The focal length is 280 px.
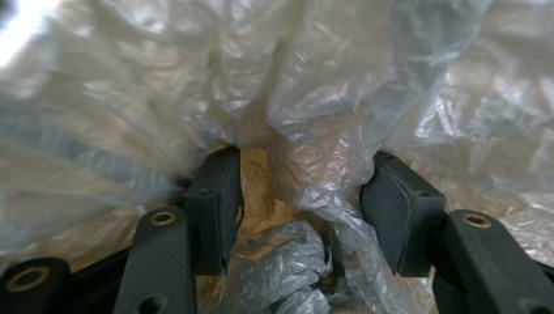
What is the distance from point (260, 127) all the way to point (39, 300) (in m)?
0.064

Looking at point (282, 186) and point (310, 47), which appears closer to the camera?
point (310, 47)

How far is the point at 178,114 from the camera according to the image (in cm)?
8.4

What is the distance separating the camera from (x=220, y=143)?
0.099m

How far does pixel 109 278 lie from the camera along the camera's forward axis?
0.218 ft

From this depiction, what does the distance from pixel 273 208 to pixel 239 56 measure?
0.062 metres

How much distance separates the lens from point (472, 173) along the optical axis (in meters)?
0.115

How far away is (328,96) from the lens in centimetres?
7.5

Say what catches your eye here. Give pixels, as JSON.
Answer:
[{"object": "bag film", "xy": [314, 157]}]

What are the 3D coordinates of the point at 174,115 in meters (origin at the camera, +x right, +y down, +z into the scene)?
(-0.030, -0.012, 0.084)

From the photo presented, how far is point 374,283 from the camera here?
96 mm

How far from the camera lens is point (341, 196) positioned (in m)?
0.093

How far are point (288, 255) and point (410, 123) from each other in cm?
5.9

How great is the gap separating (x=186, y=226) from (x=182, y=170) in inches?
1.19

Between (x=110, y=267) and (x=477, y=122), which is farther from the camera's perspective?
(x=477, y=122)

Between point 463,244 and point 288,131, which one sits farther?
point 288,131

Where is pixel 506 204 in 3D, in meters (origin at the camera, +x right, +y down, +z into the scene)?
(0.097, 0.020, 0.119)

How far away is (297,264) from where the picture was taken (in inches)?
3.72
